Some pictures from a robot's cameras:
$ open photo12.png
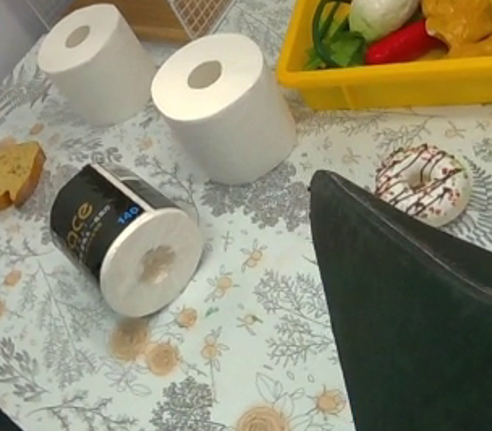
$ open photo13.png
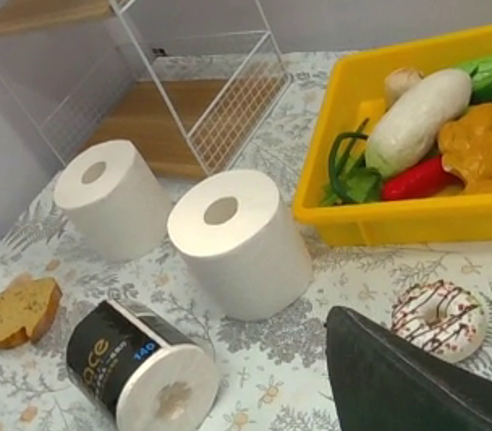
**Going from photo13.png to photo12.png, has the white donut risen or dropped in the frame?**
Risen.

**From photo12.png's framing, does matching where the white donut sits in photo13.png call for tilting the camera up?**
Yes.

